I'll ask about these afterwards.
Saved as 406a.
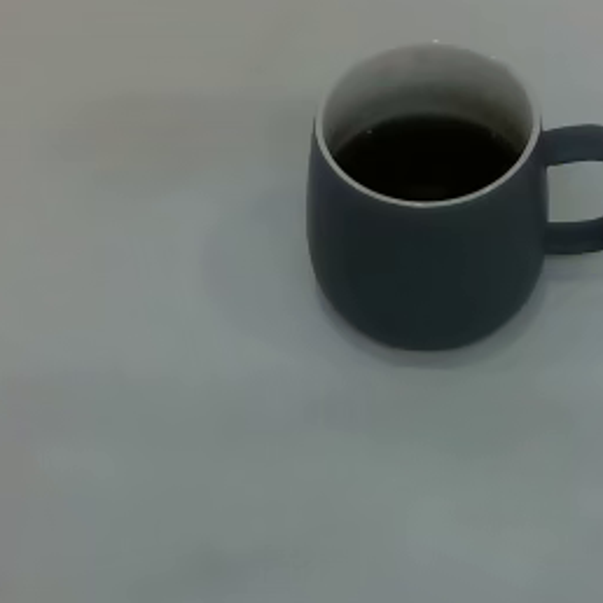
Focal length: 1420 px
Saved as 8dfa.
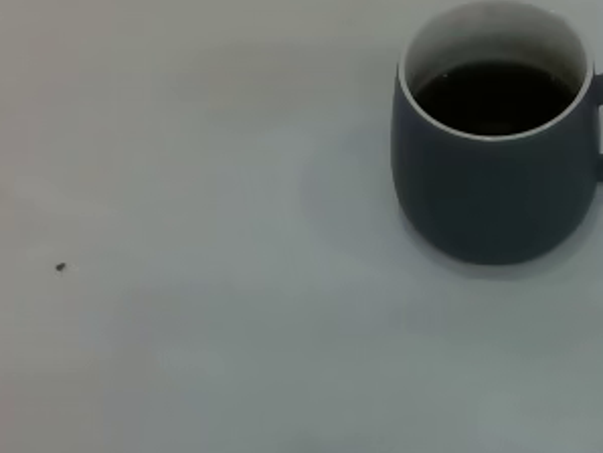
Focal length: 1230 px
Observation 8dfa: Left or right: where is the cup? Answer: Right
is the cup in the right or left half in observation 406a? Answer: Right
